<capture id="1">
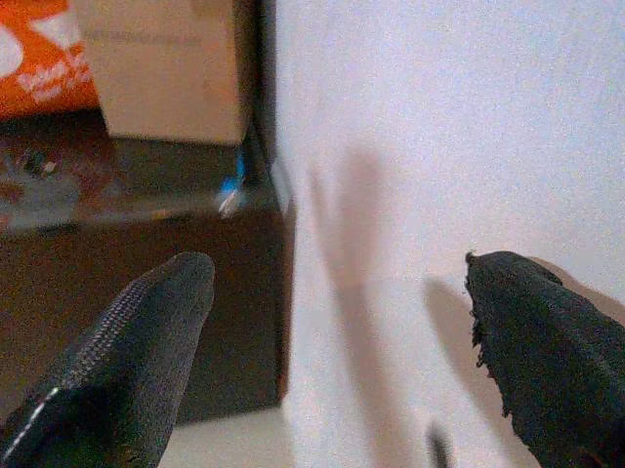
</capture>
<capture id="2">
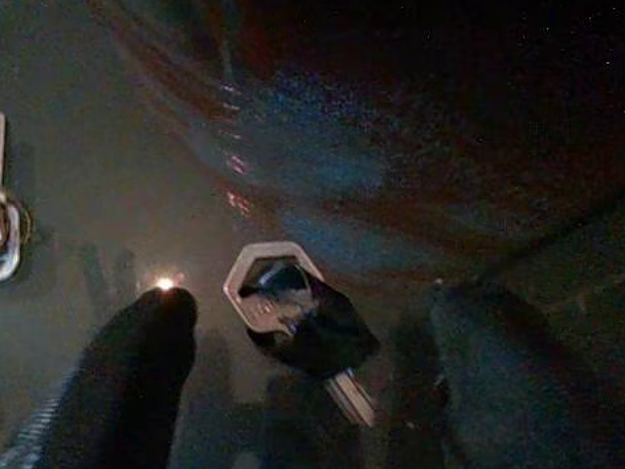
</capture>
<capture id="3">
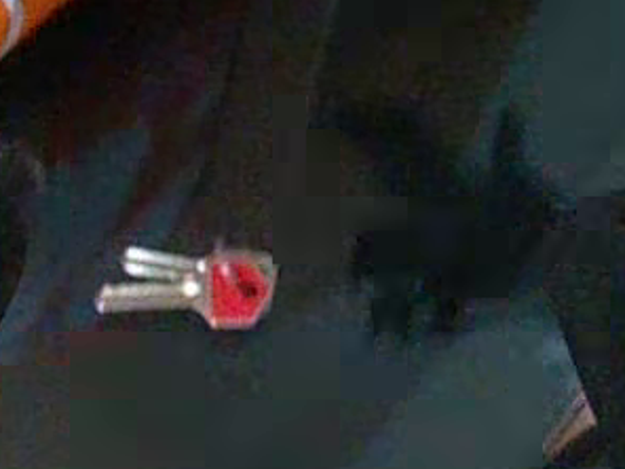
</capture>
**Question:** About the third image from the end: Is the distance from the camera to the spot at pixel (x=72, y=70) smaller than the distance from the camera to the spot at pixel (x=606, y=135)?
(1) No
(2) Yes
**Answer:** 1

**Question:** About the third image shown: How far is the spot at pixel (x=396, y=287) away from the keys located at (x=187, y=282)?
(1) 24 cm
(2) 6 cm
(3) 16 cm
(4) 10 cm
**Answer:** 2

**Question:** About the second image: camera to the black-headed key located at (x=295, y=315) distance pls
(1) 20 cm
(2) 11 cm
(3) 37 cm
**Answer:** 2

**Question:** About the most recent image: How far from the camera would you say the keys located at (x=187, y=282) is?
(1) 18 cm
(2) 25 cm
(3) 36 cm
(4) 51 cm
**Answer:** 2

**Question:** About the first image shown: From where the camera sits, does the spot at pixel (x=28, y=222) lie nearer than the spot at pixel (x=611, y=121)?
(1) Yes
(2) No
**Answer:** 2

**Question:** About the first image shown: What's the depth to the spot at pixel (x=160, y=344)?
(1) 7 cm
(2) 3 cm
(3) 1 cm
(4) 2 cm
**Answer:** 1

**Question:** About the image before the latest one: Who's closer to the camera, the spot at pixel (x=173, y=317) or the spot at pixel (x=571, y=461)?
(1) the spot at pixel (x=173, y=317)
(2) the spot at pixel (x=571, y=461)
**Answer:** 2

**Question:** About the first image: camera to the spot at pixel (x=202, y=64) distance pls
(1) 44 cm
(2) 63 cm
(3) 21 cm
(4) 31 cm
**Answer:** 1

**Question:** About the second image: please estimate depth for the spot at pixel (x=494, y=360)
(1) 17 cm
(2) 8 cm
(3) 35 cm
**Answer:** 2

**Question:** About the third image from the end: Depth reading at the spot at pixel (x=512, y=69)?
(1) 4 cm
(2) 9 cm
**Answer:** 2

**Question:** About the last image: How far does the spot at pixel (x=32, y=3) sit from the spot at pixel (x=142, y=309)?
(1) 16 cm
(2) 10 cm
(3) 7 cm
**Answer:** 2

